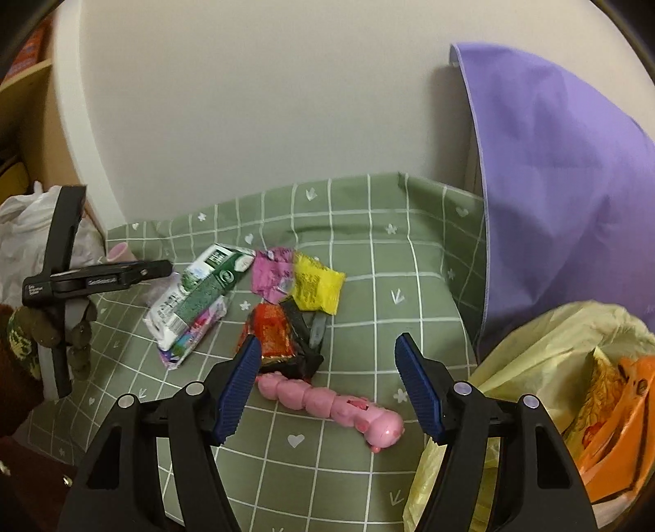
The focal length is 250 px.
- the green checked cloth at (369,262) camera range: 28.2 cm
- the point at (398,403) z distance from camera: 20.7 cm
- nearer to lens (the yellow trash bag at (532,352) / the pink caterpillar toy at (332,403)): The yellow trash bag
